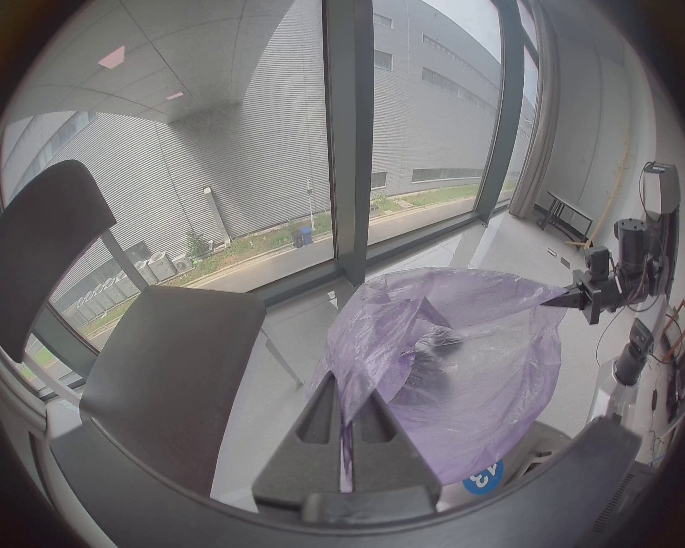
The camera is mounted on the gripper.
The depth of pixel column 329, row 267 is 897 mm.
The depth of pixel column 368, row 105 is 409 mm.
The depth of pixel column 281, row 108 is 438 mm.
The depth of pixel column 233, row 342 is 227 mm.
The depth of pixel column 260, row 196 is 587 mm.
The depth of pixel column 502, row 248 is 1130 mm.
